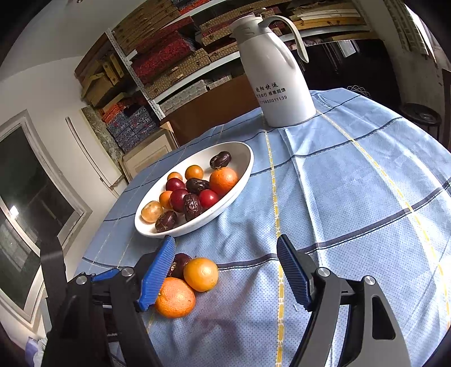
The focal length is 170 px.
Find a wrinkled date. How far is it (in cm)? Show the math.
Pixel: (223, 158)
Edges: (211, 167), (230, 154)
Apparent size = √((230 - 211)² + (167 - 154)²) = 23 px
True size ≈ 4.7 cm
Depth = focal length × true size / apparent size = 170 × 4.7 / 23 = 34.7 cm
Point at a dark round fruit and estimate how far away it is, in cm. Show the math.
Pixel: (177, 195)
Edges: (175, 210), (181, 188)
Apparent size = √((181 - 175)² + (210 - 188)²) = 23 px
True size ≈ 3.7 cm
Depth = focal length × true size / apparent size = 170 × 3.7 / 23 = 27.3 cm
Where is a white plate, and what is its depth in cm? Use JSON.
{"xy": [241, 162], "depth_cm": 31.8}
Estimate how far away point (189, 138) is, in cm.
127.8
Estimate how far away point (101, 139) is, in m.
1.280
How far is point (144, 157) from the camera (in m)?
1.341
